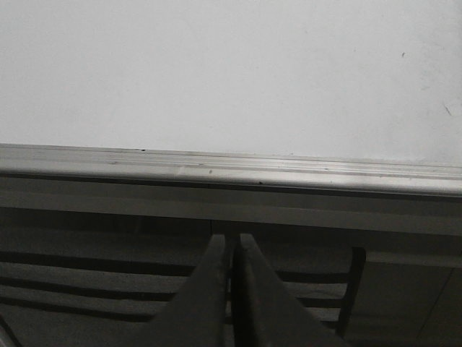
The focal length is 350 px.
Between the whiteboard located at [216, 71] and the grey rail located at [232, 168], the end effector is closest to the grey rail.
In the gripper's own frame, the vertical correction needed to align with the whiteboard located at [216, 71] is 1.7 inches up.
